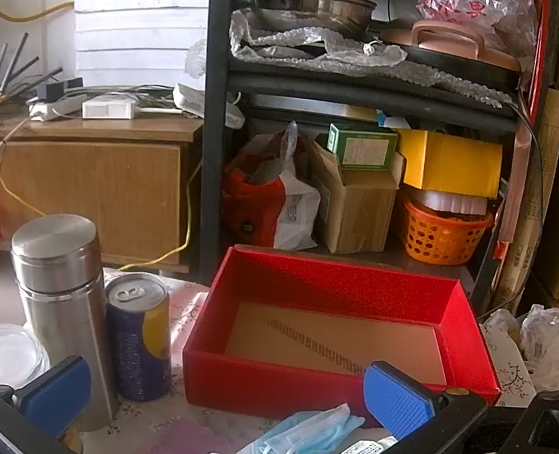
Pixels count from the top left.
Input: Compute the norm of the vector from the empty red box at x=338, y=332 to the crumpled blue face mask at x=303, y=444. Roughly is fine. Say it as you would aloud.
Output: Twenty-one centimetres.
Input: how far away is the crumpled blue face mask at x=303, y=444 from the camera in this shot
Roughly is fine. Say it as you would aloud.
Output: Twenty-nine centimetres.
Input: From where the camera is, is the empty red box at x=338, y=332 the more distant one compared to the point at x=23, y=19?
Output: Nope.
Input: So how far is the point at x=363, y=363 from the point at x=23, y=19? Roughly is fine. Say it as you would aloud.
Output: One hundred nineteen centimetres.
Input: the point at x=265, y=241 vs the point at x=124, y=284, which is further away
Output: The point at x=265, y=241.
